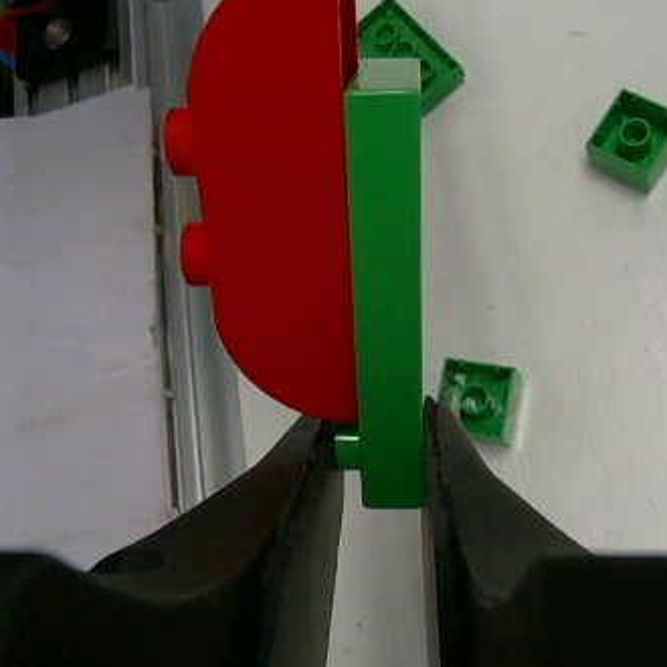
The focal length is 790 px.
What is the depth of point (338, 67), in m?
0.097
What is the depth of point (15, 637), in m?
0.037
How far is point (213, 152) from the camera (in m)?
0.102
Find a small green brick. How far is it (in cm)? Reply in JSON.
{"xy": [635, 138], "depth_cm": 35.8}
